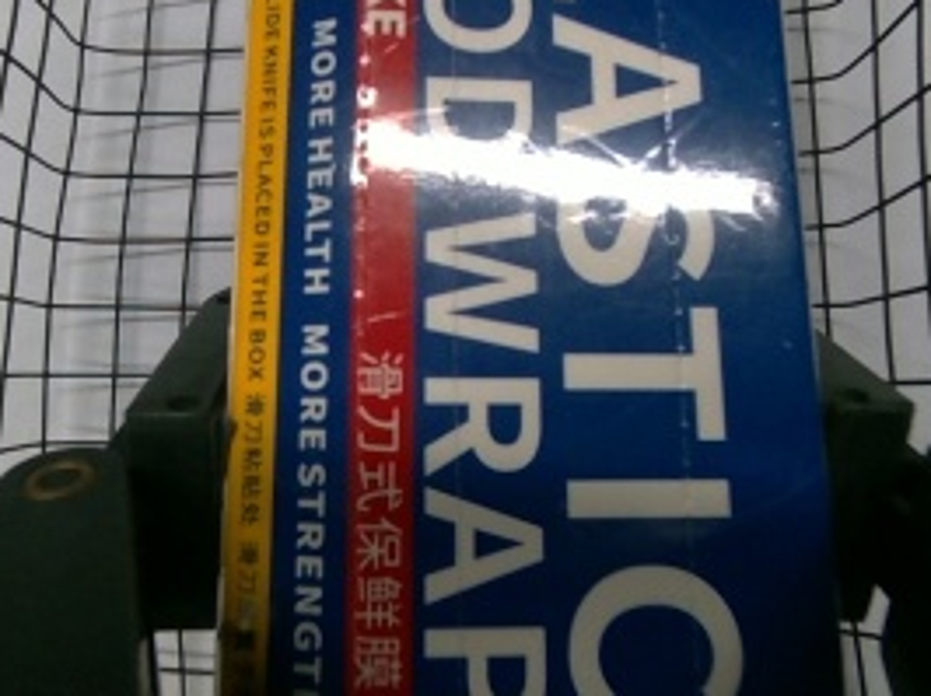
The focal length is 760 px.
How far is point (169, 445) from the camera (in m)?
0.061
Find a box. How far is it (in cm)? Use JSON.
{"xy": [526, 501], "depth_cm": 5.7}
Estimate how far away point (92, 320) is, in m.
0.151
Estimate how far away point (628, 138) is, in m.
0.062
